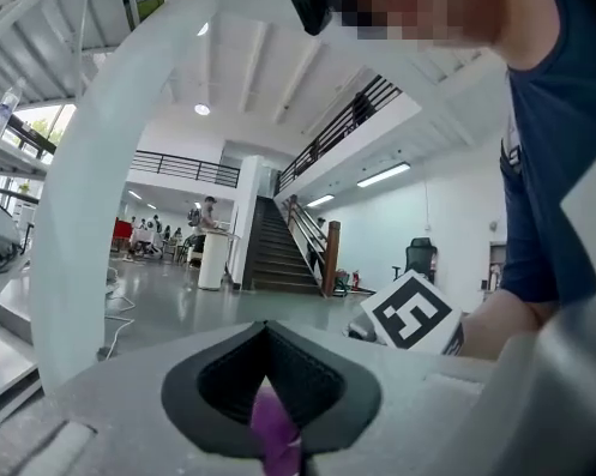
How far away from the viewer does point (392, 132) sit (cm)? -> Roughly 218.1 centimetres.
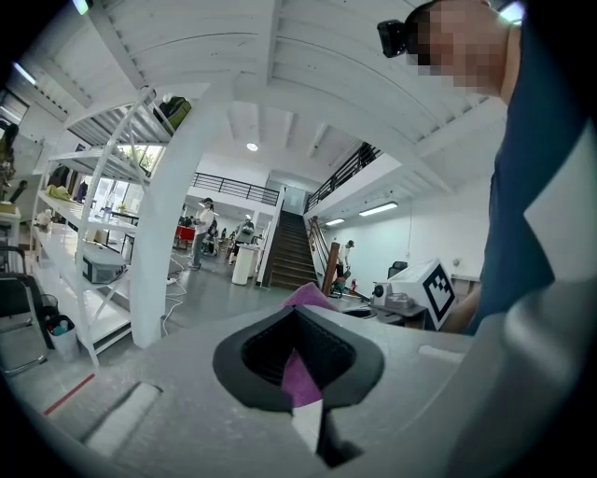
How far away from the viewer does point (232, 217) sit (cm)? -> Roughly 684.0 centimetres.
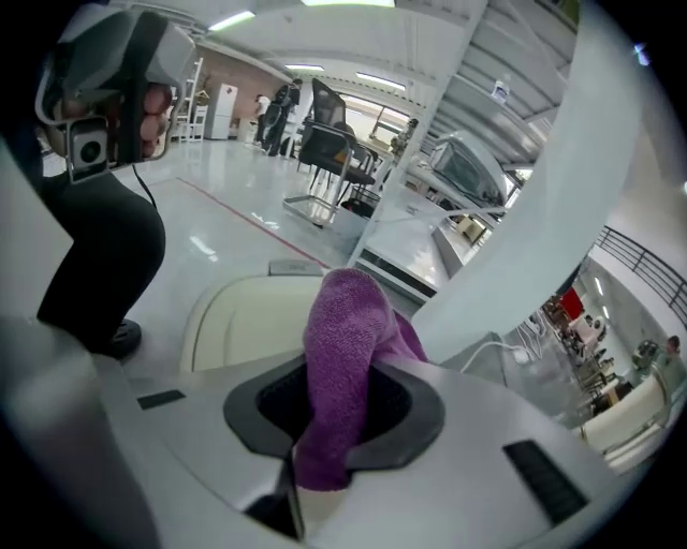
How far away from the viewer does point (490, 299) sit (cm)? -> Roughly 44.0 centimetres.
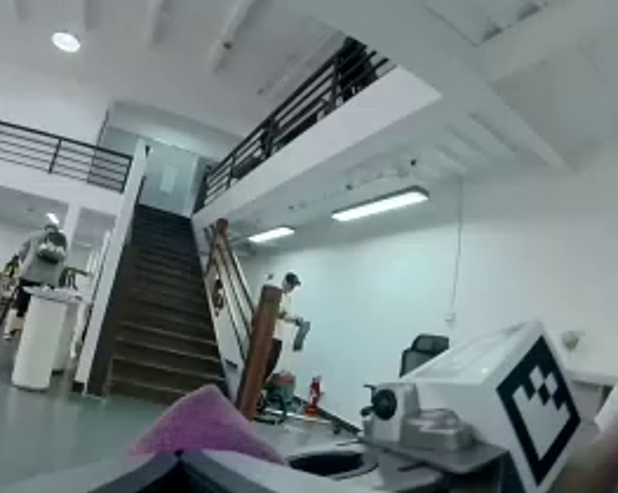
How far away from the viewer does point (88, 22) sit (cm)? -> Roughly 505.5 centimetres.
